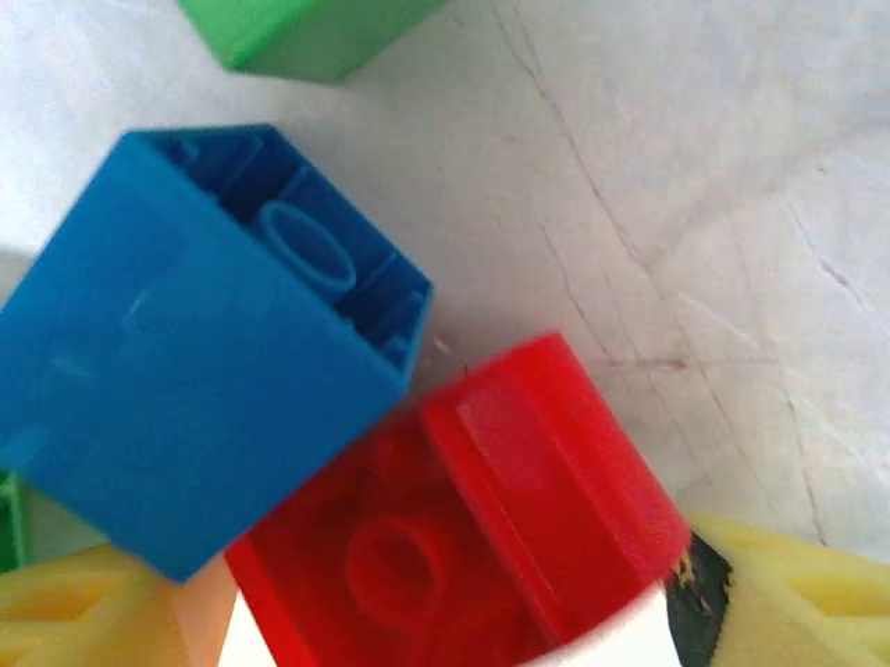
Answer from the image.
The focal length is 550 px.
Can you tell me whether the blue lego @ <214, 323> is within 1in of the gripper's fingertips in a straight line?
No.
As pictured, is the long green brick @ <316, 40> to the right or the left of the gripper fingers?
Left.
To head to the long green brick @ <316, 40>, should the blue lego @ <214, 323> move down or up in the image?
Up.
